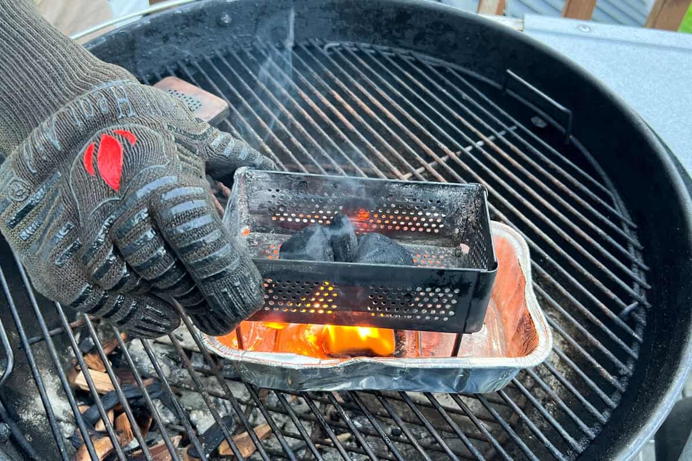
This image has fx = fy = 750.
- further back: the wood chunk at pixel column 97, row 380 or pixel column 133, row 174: The wood chunk at pixel column 97, row 380
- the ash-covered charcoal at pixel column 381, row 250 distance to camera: 47.5 cm
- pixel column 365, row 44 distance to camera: 74.5 cm
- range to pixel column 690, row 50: 73.5 cm
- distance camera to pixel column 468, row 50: 71.1 cm
